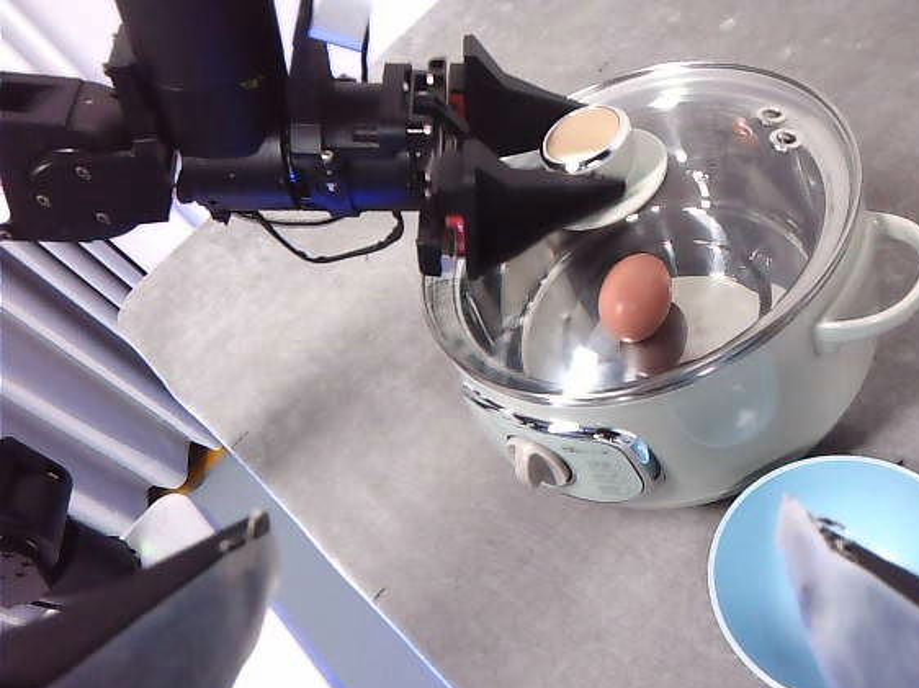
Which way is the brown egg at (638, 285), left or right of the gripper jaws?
Right
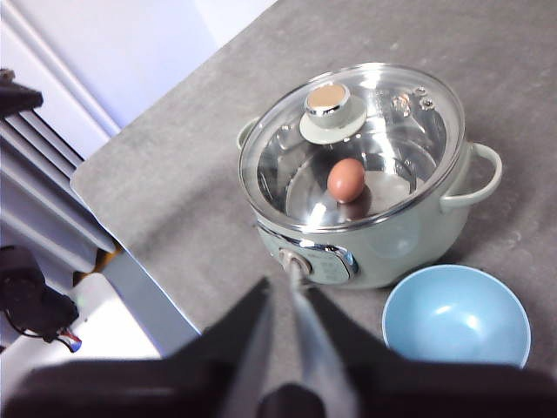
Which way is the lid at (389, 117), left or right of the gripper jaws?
Right
